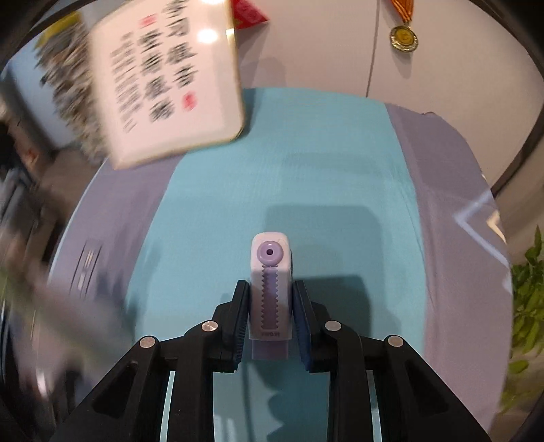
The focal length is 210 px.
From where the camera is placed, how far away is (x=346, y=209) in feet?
0.560

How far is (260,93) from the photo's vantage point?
0.276 metres

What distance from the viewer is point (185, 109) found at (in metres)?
0.188

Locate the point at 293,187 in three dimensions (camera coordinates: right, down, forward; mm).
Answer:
(21, -40, 185)

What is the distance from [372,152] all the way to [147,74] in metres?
0.269

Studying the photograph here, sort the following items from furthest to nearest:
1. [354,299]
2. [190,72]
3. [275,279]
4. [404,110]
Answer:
[404,110], [190,72], [354,299], [275,279]

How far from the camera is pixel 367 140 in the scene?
208 mm

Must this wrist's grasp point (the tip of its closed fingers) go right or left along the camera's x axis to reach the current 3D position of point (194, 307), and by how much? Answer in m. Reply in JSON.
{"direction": "left", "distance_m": 0.059}

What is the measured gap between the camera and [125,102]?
171 mm

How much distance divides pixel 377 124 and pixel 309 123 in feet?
0.307

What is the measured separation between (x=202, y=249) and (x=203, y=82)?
0.173 metres

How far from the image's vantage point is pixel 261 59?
14.70 inches

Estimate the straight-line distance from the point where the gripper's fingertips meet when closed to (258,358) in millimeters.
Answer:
44

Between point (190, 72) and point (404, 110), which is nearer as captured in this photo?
point (190, 72)

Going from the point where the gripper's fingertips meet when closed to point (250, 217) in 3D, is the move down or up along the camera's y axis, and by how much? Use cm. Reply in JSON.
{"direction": "up", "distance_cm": 4.9}

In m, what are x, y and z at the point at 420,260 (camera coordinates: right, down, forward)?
(0.127, 0.024, 0.143)

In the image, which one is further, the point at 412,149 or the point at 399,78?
the point at 399,78

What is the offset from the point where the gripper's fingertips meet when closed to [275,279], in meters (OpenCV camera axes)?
(0.002, -0.009, -0.012)

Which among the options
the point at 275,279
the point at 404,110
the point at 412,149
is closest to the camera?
the point at 275,279

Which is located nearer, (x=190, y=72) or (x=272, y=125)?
(x=190, y=72)

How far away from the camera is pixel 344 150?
0.202 meters

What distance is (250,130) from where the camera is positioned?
0.230m

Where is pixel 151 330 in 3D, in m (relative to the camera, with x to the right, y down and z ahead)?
(-0.097, 0.080, 0.137)

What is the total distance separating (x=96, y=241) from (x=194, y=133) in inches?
6.69

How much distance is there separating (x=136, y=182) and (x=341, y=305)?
0.829ft

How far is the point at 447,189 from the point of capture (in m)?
0.170

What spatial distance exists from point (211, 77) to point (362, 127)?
0.186 m
